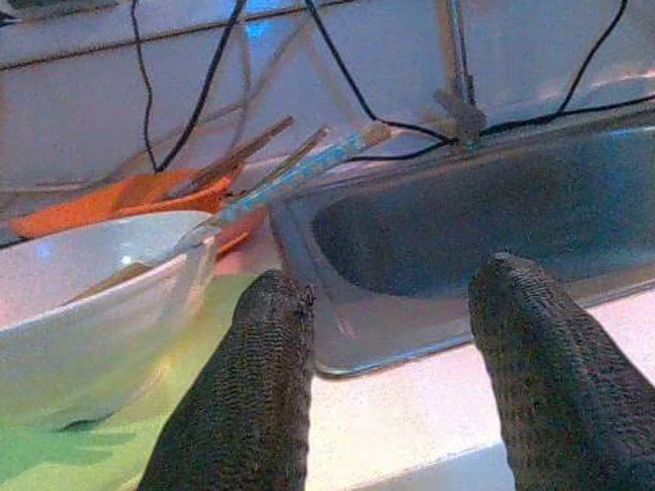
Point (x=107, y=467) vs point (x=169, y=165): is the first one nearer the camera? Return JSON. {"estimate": true}
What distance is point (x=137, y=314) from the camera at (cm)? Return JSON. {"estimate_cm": 22.0}
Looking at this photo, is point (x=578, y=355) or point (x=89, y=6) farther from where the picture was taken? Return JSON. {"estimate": "point (x=89, y=6)"}
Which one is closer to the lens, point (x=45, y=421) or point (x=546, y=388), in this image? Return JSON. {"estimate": "point (x=546, y=388)"}
